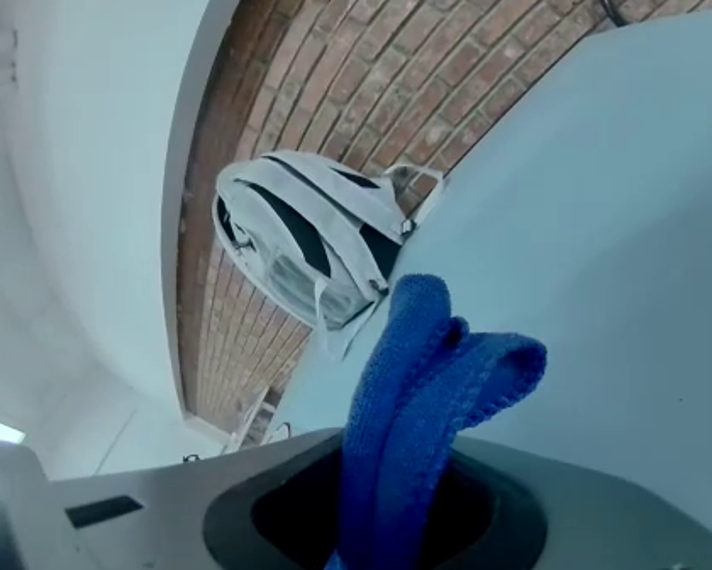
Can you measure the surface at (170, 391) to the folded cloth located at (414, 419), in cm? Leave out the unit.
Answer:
292.6
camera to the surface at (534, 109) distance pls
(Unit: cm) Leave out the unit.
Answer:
33.8
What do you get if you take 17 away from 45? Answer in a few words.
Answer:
You get 28.
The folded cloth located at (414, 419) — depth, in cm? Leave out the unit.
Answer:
7.3
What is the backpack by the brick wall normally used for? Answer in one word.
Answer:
Carrying
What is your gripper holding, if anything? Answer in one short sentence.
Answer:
My gripper is holding a folded blue cloth.
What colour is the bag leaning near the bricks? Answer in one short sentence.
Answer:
The bag is light grey with black parts.
